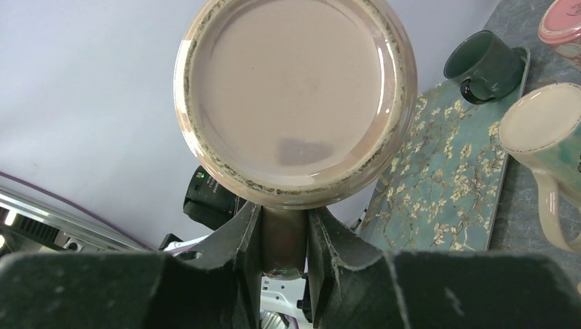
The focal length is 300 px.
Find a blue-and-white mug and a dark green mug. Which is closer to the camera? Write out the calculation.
Blue-and-white mug: at (539, 130), depth ≈ 26.1 cm
Dark green mug: at (485, 65), depth ≈ 45.6 cm
Comparison: 26.1 < 45.6
Answer: blue-and-white mug
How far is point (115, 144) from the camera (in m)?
0.69
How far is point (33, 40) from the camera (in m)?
0.61
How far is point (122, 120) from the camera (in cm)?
67.2
